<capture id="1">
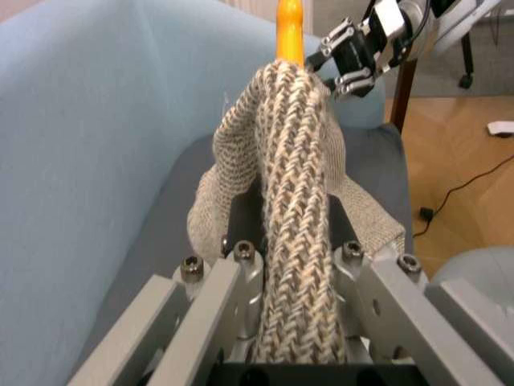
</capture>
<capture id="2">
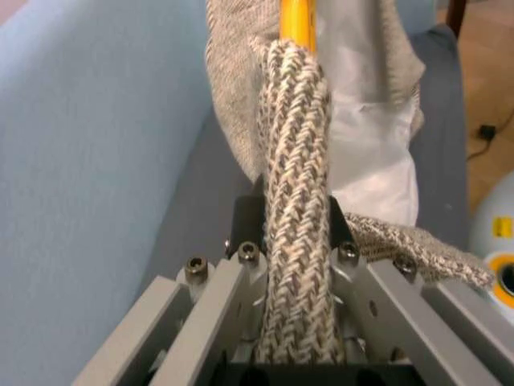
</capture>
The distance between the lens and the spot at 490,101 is 0.983 meters.
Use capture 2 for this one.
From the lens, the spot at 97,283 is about 0.506 meters away.
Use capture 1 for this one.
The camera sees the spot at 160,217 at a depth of 0.650 meters.
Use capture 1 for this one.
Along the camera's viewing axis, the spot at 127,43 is 0.604 meters out.
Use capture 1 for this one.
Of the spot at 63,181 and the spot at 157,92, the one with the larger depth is the spot at 157,92.
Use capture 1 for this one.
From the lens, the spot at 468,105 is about 1.353 meters away.
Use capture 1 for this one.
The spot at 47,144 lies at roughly 0.461 meters from the camera.
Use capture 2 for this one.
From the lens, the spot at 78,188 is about 0.474 meters away.
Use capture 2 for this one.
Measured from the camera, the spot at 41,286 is 0.424 meters away.
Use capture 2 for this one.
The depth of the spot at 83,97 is 0.483 meters.
